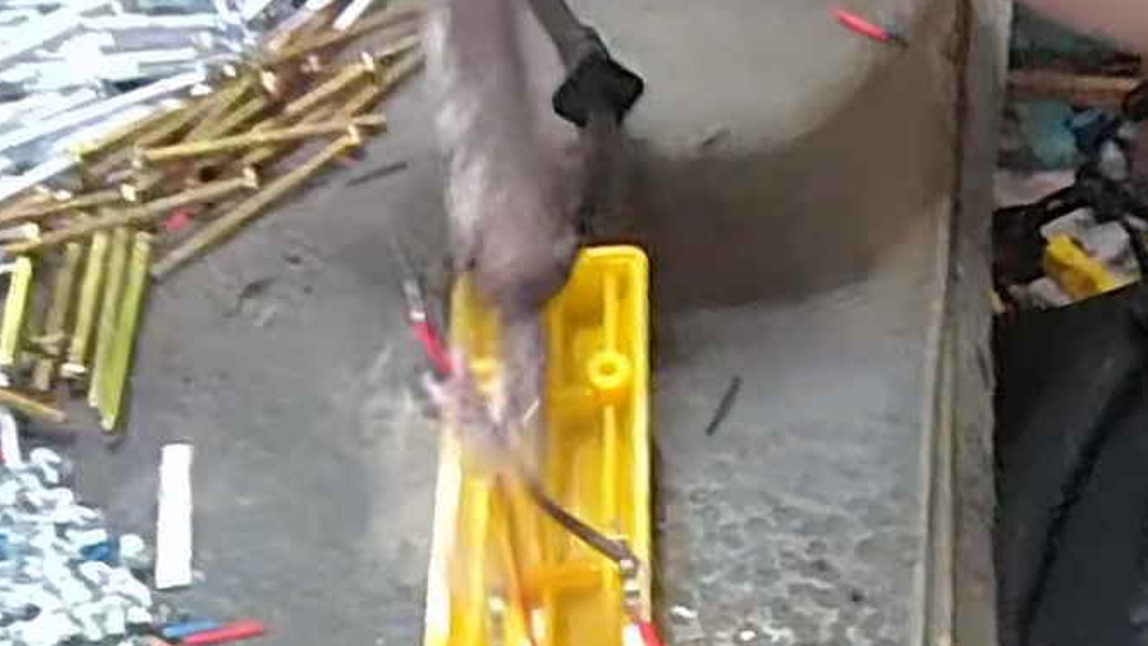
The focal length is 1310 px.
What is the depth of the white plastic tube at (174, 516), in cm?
24.6
